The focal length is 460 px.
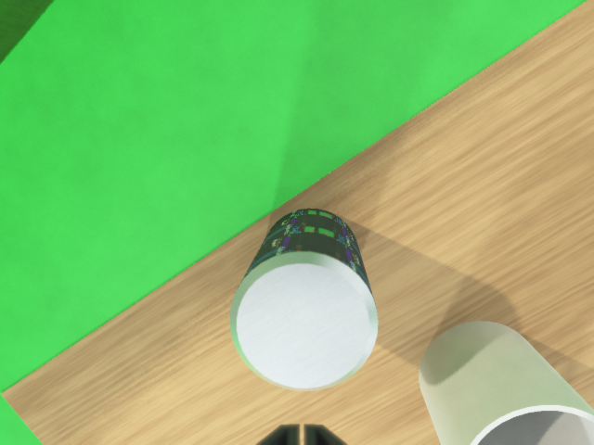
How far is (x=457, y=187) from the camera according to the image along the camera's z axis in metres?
0.303

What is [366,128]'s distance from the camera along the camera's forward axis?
0.301 meters

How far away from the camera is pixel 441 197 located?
30.5cm

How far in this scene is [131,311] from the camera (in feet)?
1.098

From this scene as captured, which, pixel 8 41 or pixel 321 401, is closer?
pixel 321 401

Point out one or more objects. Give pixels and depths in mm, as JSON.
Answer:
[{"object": "mug", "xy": [498, 388], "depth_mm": 243}, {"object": "can", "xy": [305, 304], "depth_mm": 197}]

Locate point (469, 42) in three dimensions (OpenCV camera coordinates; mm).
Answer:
(108, -113, 287)

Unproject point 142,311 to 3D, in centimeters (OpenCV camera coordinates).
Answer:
(-11.3, 6.5, 33.4)

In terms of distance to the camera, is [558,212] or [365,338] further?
[558,212]

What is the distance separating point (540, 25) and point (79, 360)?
0.392 meters

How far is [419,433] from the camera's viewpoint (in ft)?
1.117

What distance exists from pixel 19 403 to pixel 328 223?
0.287 metres

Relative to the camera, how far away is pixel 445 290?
318 millimetres

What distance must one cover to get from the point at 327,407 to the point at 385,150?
0.193 m

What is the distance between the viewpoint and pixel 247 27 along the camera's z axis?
293mm

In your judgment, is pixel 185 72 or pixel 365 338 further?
pixel 185 72

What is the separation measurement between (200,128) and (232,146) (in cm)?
2.5

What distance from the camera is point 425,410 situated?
0.336 meters
